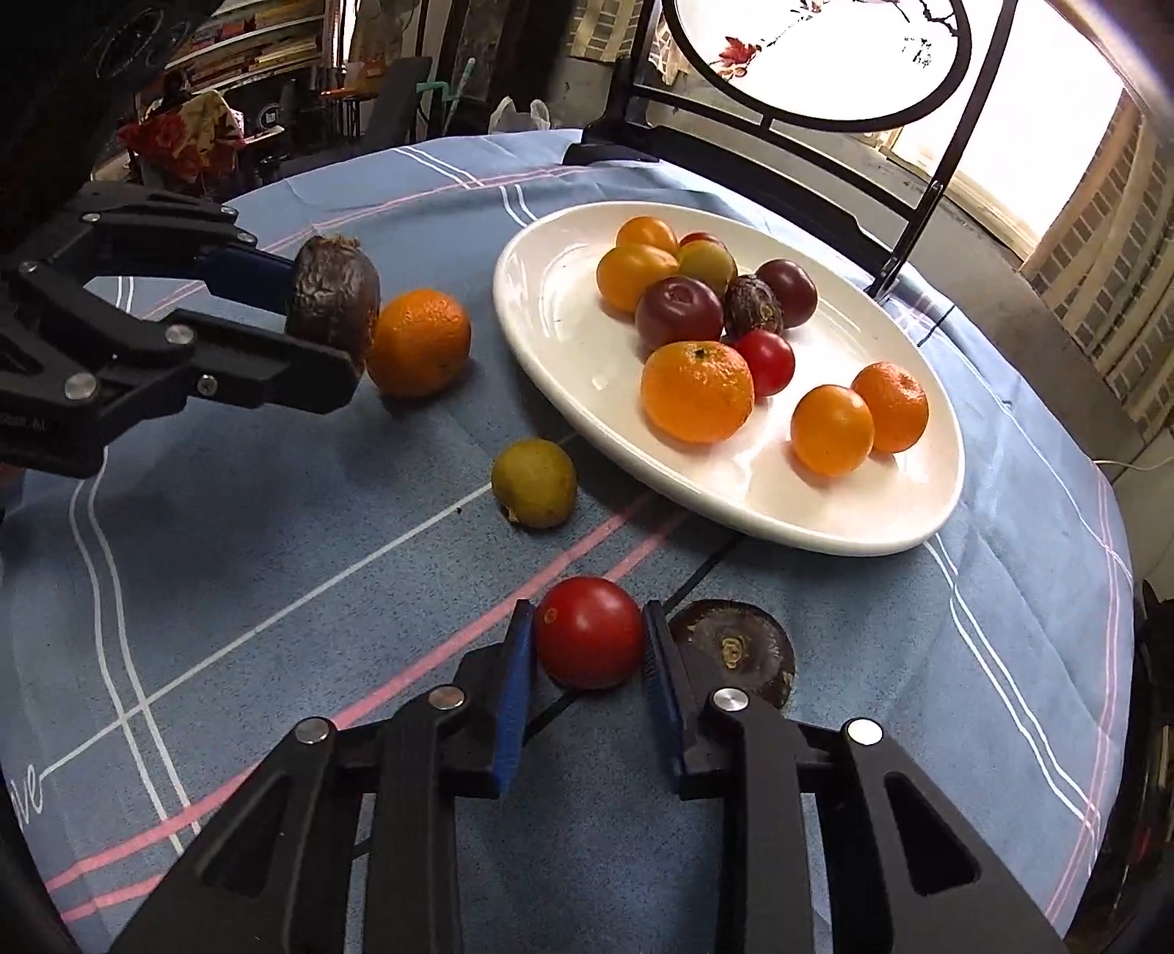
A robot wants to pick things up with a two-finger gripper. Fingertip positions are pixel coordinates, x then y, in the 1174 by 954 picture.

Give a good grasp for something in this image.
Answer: [[611, 374], [760, 449]]

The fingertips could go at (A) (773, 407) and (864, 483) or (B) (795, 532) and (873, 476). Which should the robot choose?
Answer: A

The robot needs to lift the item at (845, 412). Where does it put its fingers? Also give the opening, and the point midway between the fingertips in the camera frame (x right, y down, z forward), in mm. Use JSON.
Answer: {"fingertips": [[758, 394], [873, 504]], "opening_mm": 70, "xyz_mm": [97, -22, 175]}

